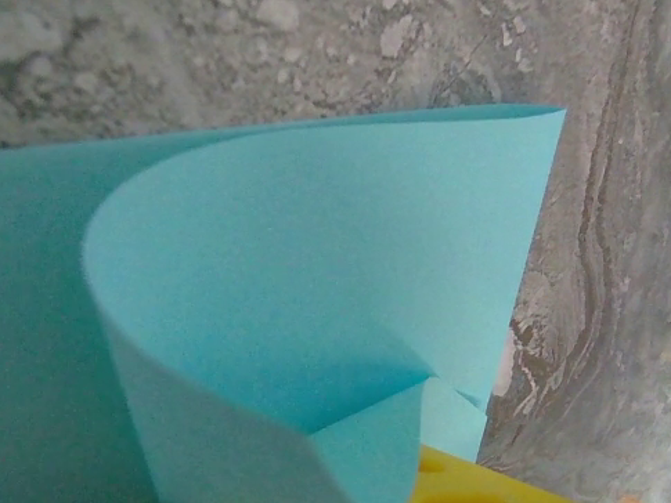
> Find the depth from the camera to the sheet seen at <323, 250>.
Around 6.5 centimetres.
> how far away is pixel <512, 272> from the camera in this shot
Around 9.4 centimetres.
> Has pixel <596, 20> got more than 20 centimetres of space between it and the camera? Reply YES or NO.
NO.
